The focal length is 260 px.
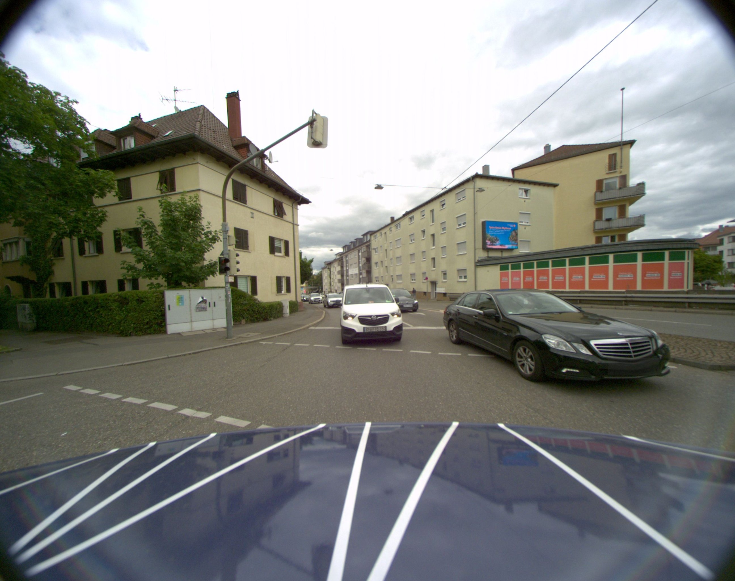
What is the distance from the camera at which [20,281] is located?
18.5 meters

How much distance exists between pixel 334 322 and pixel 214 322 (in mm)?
5627

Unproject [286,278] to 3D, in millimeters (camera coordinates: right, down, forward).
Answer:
(-6512, -1195, 20357)

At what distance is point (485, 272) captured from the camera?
2481 cm

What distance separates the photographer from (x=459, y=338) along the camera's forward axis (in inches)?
257

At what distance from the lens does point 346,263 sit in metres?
76.9

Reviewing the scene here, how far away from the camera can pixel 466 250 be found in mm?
27307

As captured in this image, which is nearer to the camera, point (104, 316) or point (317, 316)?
point (104, 316)

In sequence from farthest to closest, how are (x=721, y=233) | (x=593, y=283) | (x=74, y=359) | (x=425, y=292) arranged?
1. (x=721, y=233)
2. (x=425, y=292)
3. (x=593, y=283)
4. (x=74, y=359)

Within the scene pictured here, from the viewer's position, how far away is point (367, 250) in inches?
2170

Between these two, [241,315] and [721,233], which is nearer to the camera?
[241,315]

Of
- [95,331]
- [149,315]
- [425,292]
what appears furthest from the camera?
[425,292]

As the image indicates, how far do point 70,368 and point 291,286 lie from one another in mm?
14713

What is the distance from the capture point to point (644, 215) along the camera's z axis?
24.3 meters

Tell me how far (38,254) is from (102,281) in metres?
6.47

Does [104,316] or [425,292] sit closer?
[104,316]

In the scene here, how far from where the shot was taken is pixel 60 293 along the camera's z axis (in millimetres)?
17515

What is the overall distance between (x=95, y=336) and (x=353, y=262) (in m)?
60.4

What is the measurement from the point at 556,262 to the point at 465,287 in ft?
32.2

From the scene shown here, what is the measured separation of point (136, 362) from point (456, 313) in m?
8.47

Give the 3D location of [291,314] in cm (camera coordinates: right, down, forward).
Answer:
(-529, 143, 1753)

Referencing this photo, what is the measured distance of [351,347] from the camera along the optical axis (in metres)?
7.78

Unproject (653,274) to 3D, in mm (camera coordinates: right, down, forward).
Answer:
(16033, -1084, 14560)
